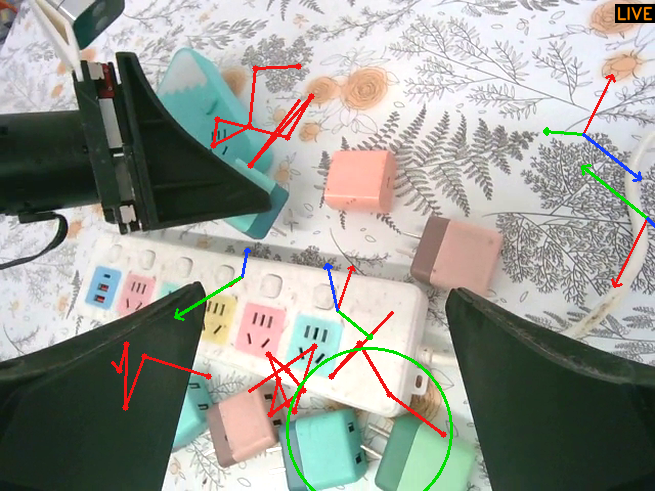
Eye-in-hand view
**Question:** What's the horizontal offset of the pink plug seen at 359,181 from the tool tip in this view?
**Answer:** 22 millimetres to the right

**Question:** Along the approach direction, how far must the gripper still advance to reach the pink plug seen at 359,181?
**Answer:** 131 millimetres

